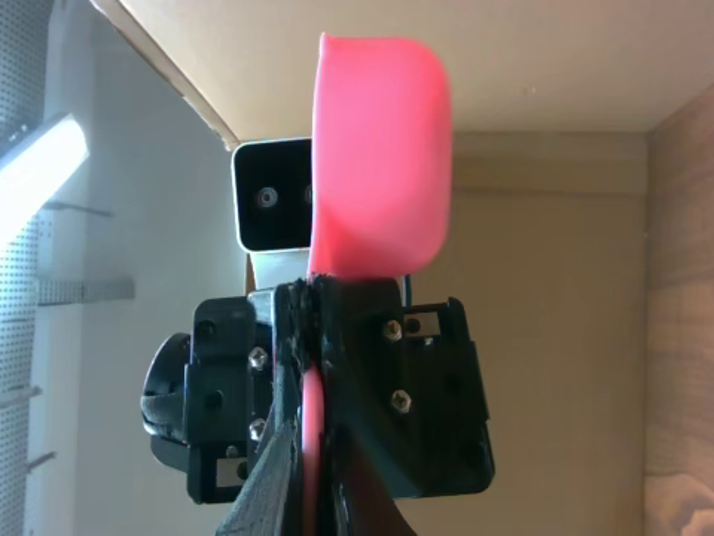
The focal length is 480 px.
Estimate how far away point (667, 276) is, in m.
0.772
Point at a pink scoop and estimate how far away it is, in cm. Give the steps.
Location: (383, 133)
Endpoints: (379, 276), (384, 40)
Apparent size = sqrt((384 - 379)**2 + (276 - 40)**2) = 236 px
True size ~ 6.1 cm
Distance from the camera = focal length * true size / apparent size = 480 * 6.1 / 236 = 12.4 cm
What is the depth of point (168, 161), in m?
2.264
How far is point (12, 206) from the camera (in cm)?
151.1
